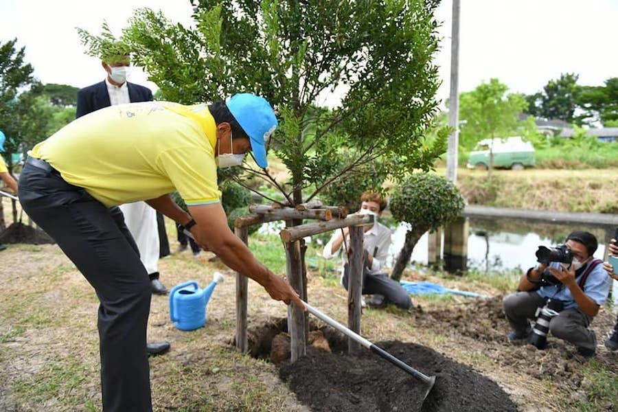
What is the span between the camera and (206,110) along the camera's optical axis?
202 centimetres

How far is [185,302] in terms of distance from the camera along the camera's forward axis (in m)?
3.25

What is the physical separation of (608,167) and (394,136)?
16697 mm

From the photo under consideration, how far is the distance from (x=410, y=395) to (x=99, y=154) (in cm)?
207

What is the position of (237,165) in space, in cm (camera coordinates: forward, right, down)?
(217, -37, -21)

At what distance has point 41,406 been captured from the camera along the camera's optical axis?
2.29 m

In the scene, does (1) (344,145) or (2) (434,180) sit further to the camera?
(2) (434,180)

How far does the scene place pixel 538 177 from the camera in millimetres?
14391

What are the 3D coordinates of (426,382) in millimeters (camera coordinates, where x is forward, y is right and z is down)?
(2486, 683, 1031)

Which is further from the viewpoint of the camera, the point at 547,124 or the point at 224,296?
the point at 547,124

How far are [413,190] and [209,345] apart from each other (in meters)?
3.03

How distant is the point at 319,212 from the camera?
8.64 ft

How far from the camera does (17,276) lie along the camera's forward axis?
4.54 meters

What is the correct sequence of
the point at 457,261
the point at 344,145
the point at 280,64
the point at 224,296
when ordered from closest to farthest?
the point at 280,64 → the point at 344,145 → the point at 224,296 → the point at 457,261

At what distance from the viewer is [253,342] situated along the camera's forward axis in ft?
10.8

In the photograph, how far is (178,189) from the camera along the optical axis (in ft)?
5.84

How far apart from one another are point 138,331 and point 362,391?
1401mm

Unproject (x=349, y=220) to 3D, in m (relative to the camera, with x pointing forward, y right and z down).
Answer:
(2.88, 0.28, 0.09)

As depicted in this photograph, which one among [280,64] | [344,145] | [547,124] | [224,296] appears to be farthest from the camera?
[547,124]

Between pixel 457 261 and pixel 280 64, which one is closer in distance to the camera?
pixel 280 64

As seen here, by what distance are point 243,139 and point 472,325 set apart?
3238 mm

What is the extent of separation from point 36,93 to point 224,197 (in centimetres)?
409

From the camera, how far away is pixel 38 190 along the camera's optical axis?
1.88 meters
